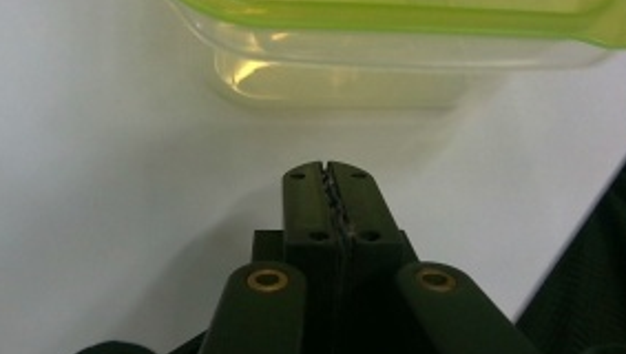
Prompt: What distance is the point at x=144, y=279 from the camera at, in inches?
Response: 4.5 in

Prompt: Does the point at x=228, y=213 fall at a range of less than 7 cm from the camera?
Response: No

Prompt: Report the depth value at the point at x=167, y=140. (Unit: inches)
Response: 5.1 in

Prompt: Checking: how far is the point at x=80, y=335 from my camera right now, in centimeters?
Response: 10.6 cm

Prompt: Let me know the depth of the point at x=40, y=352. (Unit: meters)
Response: 0.103 m

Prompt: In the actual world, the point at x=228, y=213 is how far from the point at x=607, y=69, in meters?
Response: 0.140 m

